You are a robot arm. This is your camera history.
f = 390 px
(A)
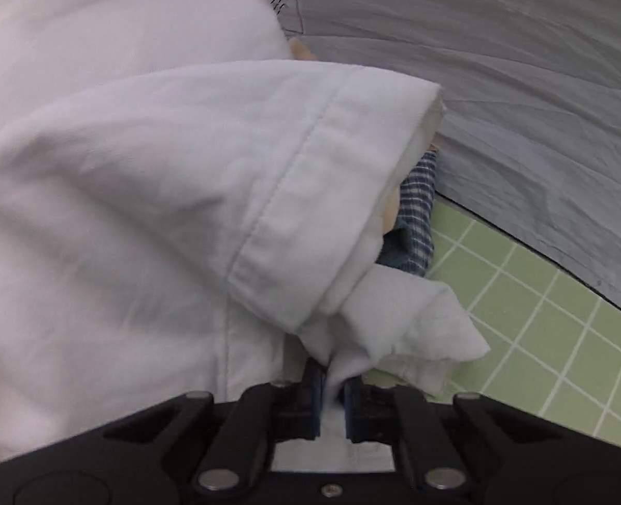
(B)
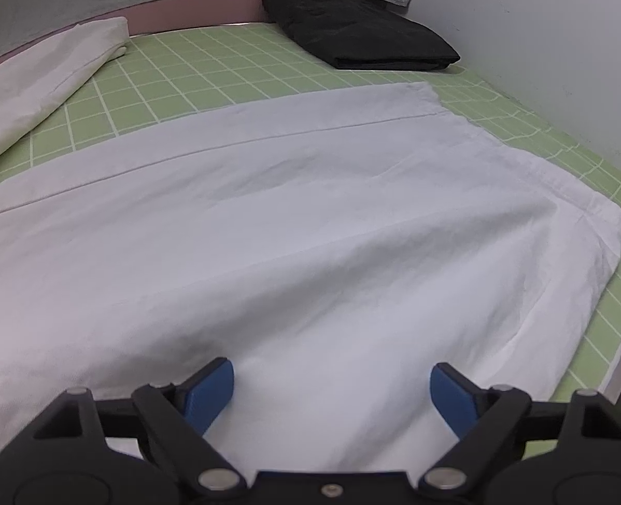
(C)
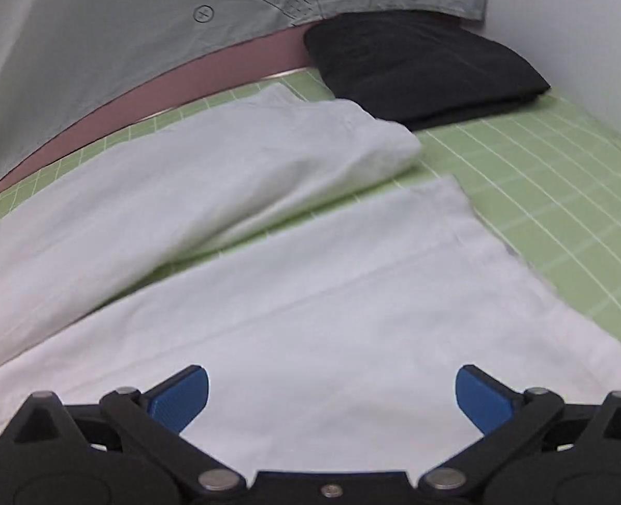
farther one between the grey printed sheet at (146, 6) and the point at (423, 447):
the grey printed sheet at (146, 6)
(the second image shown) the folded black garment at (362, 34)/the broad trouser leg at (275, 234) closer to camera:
the broad trouser leg
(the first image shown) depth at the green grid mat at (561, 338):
21 centimetres
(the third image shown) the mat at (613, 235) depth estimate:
25 centimetres
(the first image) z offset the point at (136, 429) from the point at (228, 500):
2 centimetres
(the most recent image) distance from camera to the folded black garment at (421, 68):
40 centimetres
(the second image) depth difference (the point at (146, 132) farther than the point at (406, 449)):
12 centimetres
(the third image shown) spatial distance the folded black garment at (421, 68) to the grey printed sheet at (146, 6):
38 centimetres
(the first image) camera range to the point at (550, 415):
18 centimetres
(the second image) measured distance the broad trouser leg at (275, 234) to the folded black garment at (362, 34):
43 centimetres
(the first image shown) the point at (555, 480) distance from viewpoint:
5 centimetres
